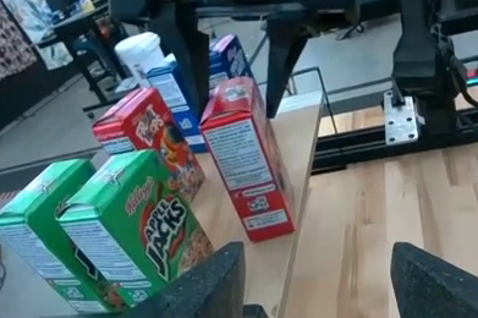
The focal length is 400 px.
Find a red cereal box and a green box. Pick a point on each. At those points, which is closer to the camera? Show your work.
Red cereal box: at (135, 129), depth ~ 38.2 cm
Green box: at (26, 226), depth ~ 27.0 cm
Compare the depths: 27.0 < 38.2
Answer: green box
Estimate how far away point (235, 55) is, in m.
0.483
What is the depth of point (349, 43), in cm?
366.9
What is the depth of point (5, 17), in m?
4.921
